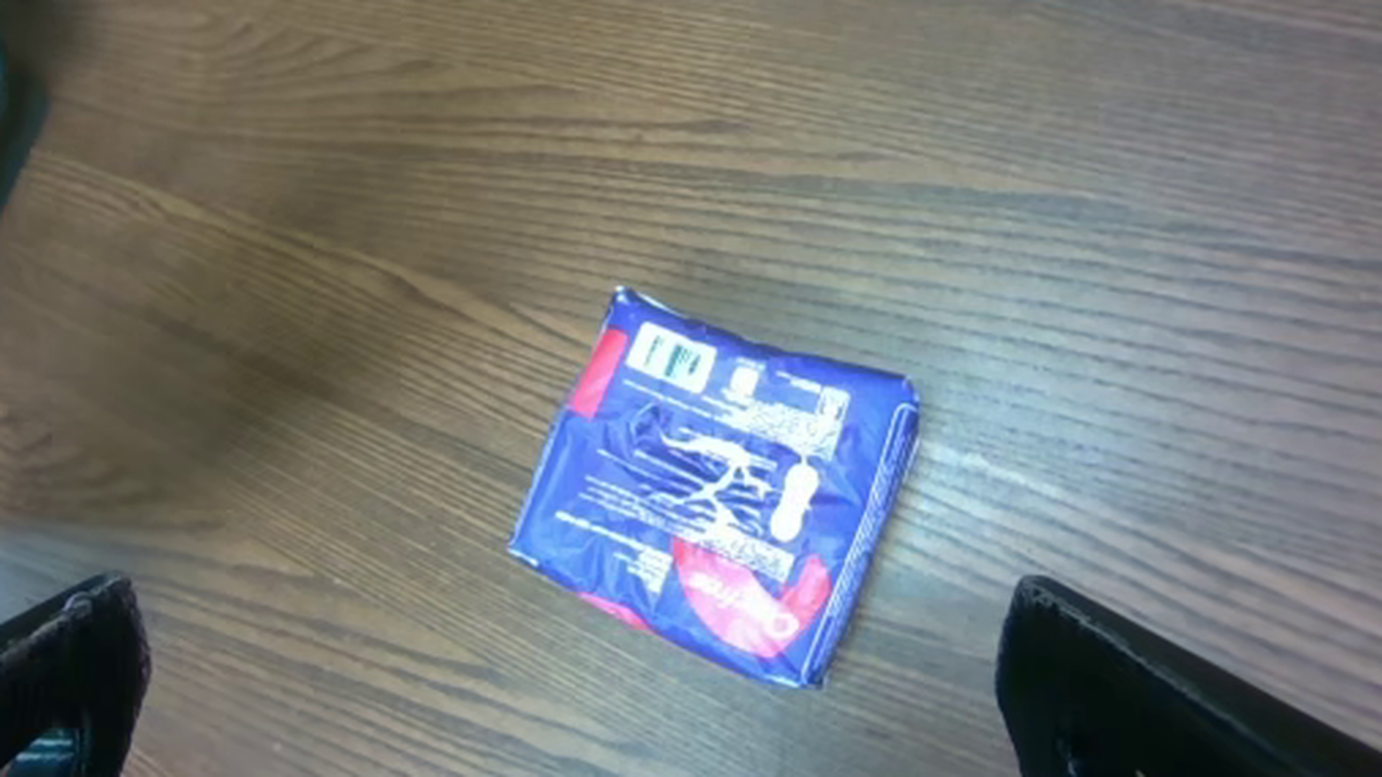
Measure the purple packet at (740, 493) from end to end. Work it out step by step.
Real size ≈ 12.8 cm
Opposite edges: (557, 421), (872, 545)
Size in the image = √((872 - 557)² + (545 - 421)²) = 339 px
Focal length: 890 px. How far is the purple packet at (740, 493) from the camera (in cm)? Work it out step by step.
Depth = focal length · real size / size in the image = 890 · 12.8 / 339 = 33.6 cm
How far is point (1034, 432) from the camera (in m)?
0.36
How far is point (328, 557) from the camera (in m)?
0.45
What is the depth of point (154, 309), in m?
0.53
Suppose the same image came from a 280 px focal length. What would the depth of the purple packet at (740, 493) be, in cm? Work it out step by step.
Depth = focal length · real size / size in the image = 280 · 12.8 / 339 = 10.6 cm
